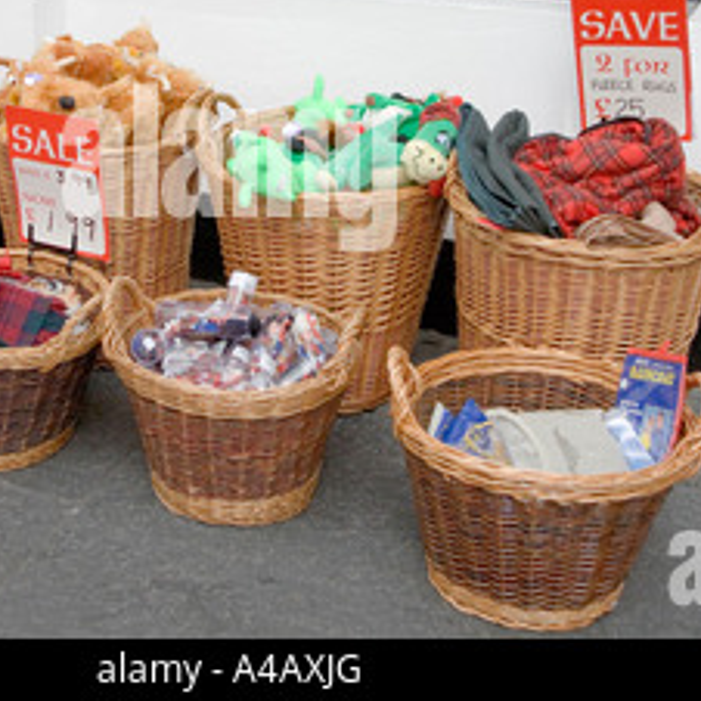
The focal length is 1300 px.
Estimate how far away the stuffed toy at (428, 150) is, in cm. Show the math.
Edge pixels: (443, 95), (419, 186)
Actual size ≈ 22.0 cm
Size in the image = √((443 − 419)² + (186 − 95)²) = 94 px
Depth = focal length × actual size / size in the image = 1300 × 22.0 / 94 = 304.3 cm
